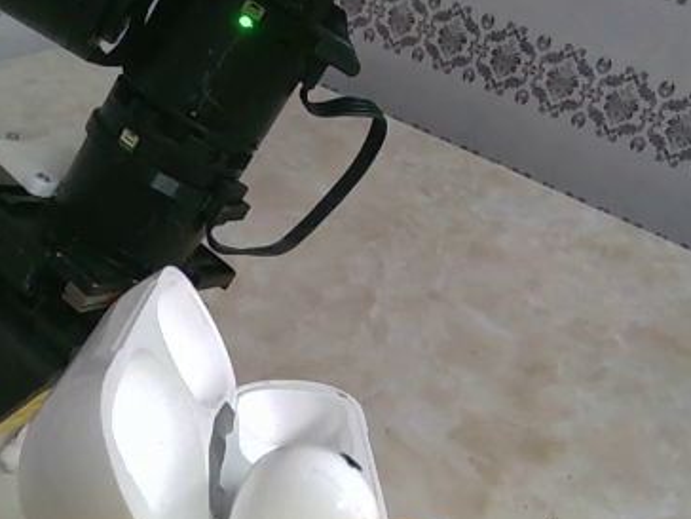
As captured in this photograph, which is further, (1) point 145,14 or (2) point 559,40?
(2) point 559,40

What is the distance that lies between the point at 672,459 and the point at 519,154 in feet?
1.371

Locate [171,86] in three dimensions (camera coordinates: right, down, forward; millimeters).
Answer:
(-57, -57, 245)

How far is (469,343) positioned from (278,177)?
21.6 cm

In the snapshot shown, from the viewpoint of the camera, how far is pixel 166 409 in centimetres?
7.9

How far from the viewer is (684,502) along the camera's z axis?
0.414 meters

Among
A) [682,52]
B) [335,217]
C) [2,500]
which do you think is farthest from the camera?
[682,52]

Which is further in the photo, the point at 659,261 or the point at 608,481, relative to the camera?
the point at 659,261

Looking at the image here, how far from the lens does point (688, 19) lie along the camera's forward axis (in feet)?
2.217

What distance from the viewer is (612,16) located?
70.3 cm

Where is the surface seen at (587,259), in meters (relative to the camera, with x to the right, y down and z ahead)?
(0.193, 0.001, 0.617)

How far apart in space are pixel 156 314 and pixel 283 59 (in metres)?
0.173

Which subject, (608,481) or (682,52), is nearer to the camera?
(608,481)

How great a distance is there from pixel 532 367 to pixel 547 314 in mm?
67

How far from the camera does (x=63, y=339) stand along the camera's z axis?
0.833ft

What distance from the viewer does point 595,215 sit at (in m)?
0.686

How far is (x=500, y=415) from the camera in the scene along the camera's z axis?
435 mm

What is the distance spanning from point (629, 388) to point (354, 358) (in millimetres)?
182

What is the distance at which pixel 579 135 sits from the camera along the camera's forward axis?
0.757 meters

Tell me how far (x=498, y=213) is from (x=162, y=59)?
0.442 meters

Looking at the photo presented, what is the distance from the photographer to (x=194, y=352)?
10.2 cm

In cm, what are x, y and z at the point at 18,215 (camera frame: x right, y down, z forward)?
(-11.3, -1.5, 25.0)

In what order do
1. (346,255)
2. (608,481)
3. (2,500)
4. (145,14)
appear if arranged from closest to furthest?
1. (145,14)
2. (2,500)
3. (608,481)
4. (346,255)
